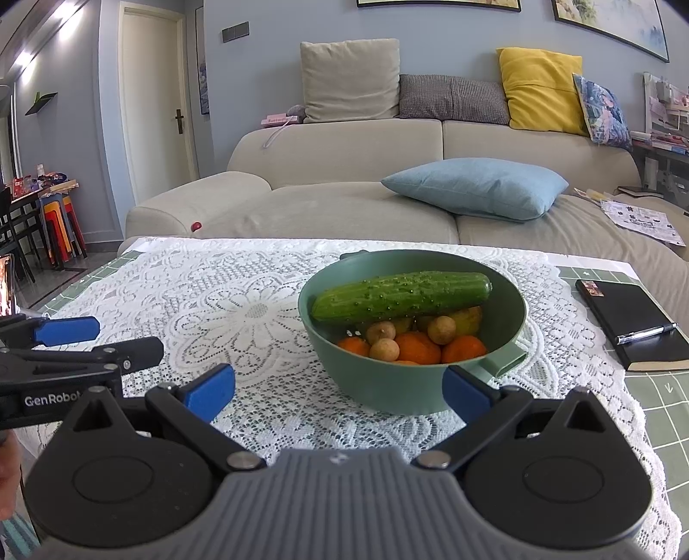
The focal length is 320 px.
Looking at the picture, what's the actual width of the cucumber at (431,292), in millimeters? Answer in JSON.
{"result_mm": 36}
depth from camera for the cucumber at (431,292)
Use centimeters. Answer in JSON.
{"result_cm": 26.1}
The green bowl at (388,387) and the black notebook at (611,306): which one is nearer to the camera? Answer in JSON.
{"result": "green bowl"}
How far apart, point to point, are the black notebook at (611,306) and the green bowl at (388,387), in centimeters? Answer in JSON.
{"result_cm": 37.0}
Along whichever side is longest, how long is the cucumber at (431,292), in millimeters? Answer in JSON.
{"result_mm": 157}
